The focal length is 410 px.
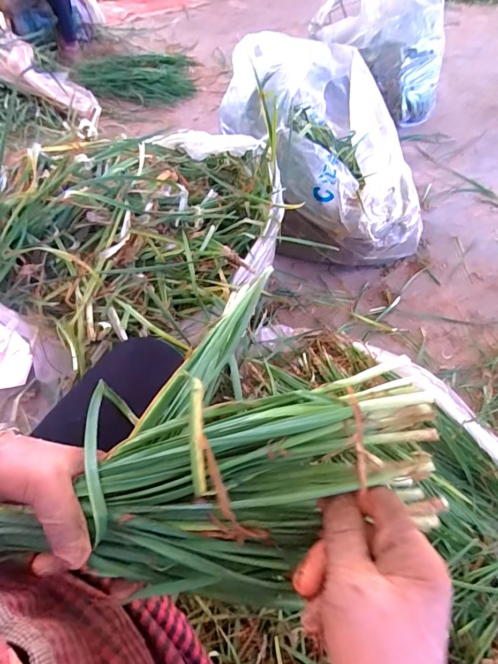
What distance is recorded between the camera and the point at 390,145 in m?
1.138

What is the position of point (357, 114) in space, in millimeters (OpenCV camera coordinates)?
(298, -598, 1123)

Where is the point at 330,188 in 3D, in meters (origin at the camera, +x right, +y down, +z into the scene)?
(0.185, -0.328, 0.931)

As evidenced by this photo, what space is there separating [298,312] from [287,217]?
0.821ft

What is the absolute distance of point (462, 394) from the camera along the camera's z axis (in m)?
0.971

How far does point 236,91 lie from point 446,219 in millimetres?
871

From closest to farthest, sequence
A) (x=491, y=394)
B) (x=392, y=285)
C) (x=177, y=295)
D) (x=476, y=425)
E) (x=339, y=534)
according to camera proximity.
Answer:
(x=339, y=534) < (x=177, y=295) < (x=476, y=425) < (x=491, y=394) < (x=392, y=285)

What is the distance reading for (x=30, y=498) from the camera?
0.907 feet

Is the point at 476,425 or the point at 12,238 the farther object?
the point at 476,425

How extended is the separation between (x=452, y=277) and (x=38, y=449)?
1.241m

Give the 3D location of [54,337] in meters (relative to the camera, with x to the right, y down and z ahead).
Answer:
(-0.280, 0.008, 0.586)

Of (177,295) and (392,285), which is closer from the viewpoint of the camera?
(177,295)

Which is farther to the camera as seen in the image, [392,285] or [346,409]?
[392,285]

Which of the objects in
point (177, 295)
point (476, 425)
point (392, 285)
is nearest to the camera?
point (177, 295)

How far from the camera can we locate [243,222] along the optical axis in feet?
2.356

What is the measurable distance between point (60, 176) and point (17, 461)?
0.435 meters

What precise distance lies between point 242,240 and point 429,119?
172.8cm

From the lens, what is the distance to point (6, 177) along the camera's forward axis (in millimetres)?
670

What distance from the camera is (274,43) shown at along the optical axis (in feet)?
3.306

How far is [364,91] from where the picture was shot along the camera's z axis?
1115 millimetres

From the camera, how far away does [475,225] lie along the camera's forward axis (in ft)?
4.685

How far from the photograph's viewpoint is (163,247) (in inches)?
25.88

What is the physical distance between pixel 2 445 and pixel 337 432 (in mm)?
243
